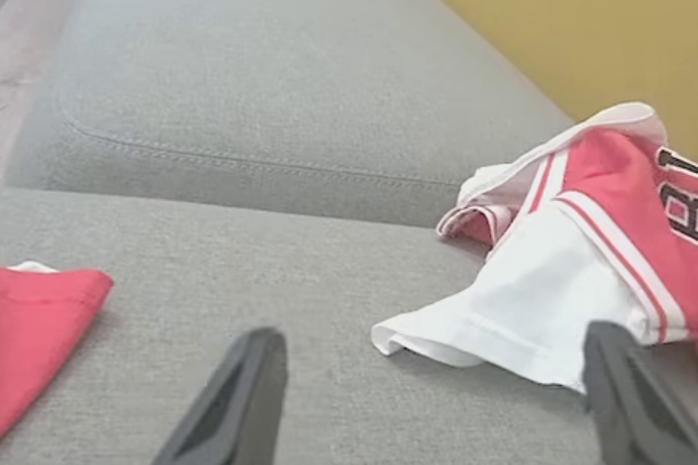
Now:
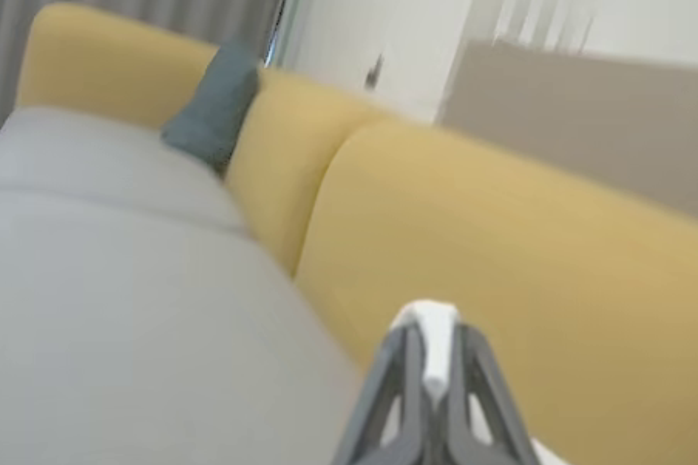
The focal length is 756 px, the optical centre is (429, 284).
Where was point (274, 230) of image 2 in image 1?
out of view
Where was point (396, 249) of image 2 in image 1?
out of view
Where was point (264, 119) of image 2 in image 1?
out of view
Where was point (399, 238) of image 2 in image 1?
out of view
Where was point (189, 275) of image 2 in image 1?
out of view
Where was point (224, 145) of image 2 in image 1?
out of view
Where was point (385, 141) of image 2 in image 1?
out of view
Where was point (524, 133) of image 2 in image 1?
out of view
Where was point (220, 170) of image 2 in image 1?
out of view
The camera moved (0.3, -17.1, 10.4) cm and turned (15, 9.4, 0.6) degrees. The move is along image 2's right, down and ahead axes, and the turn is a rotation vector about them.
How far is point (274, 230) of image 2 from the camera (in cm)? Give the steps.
Match in image 1: out of view, so can't triangulate
Depth ≈ 169.1 cm
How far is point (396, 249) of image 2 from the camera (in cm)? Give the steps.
Match in image 1: out of view, so can't triangulate
Depth ≈ 115.7 cm
